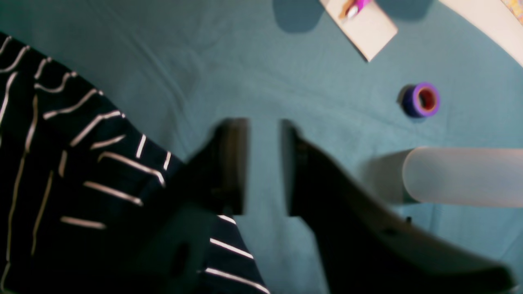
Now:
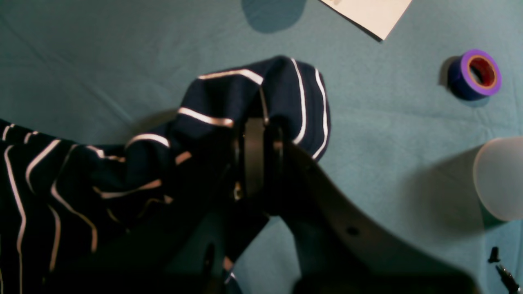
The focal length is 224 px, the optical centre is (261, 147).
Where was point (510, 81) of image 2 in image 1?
[441, 109]
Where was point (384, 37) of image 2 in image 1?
[370, 58]
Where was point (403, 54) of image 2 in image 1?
[379, 74]
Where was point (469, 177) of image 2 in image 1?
[401, 168]
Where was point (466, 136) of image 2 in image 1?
[405, 141]
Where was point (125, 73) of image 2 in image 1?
[169, 37]
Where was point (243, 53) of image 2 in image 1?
[266, 44]
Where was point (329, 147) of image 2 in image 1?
[318, 131]
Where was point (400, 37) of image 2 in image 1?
[381, 61]
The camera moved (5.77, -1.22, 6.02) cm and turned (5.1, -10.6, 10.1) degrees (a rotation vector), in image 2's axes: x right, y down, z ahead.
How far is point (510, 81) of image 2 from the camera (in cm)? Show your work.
Match in image 1: (441, 109)
Lens distortion: too large to triangulate
Estimated depth ≈ 24.6 cm
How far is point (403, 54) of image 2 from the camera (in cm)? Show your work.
Match in image 1: (379, 74)
Lens distortion: small
Corrected for the turn = (379, 74) rotated by (-5.1, 10.6, -10.1) degrees = (418, 63)
Disparity in x = 418 − 403 = 15 px
Pixels from centre = 418 − 261 = 157 px
Depth = (focal length × move right − pixels from centre × move ahead) ÷ disparity = (224 × 5.77 − 157 × 6.02) ÷ 15 = (1292.48 − 945.14) ÷ 15 = 347.34 ÷ 15 = 23.2 cm
